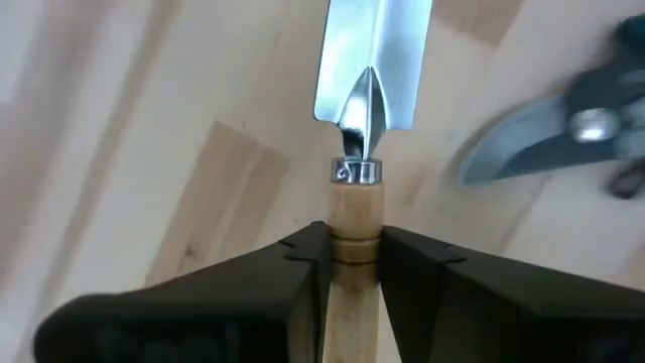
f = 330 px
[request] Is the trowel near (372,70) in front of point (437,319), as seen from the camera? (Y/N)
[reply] N
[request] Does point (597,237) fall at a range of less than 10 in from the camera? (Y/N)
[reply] Y
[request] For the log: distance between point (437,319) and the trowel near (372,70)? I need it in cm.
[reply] Close to 6.5 cm.
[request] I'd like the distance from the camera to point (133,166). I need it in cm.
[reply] Approximately 13.9 cm.
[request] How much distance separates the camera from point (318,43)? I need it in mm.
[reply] 128 mm from the camera.
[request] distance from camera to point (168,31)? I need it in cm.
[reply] It's about 13.1 cm away.
